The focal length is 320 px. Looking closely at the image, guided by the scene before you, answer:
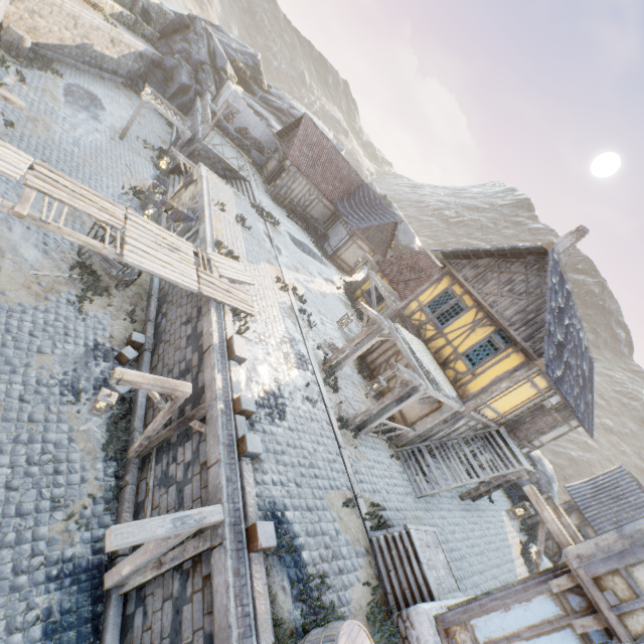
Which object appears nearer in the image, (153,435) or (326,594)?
(326,594)

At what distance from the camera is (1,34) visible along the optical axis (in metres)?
17.0

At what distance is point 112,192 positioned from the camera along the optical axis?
1569 cm

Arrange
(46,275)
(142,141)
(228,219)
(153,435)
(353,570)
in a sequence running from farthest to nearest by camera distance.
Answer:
1. (142,141)
2. (228,219)
3. (46,275)
4. (153,435)
5. (353,570)

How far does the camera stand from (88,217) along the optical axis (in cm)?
1325

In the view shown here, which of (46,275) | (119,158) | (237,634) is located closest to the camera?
(237,634)

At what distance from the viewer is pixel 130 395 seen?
952cm

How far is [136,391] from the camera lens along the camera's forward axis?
9570mm

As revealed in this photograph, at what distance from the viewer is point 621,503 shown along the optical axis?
55.0 ft

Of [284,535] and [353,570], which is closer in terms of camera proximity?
[284,535]

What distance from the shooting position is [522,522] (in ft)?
58.9

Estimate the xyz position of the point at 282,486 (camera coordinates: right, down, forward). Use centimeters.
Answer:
(-89, 367, 718)

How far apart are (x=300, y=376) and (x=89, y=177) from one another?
1402cm

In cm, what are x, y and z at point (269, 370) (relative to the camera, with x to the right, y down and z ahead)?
(-159, 147, 971)

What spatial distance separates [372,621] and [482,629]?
2076 millimetres

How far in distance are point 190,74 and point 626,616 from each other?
40.6m

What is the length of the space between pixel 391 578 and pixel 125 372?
748 centimetres

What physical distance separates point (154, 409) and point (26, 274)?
574 centimetres

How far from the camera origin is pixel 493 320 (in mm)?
12547

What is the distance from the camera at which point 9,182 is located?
37.5 ft

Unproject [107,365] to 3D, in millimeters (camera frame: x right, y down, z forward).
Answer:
(-6437, 1312, 9648)

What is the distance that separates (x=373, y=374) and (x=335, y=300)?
6106mm

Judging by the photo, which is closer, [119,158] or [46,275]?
[46,275]
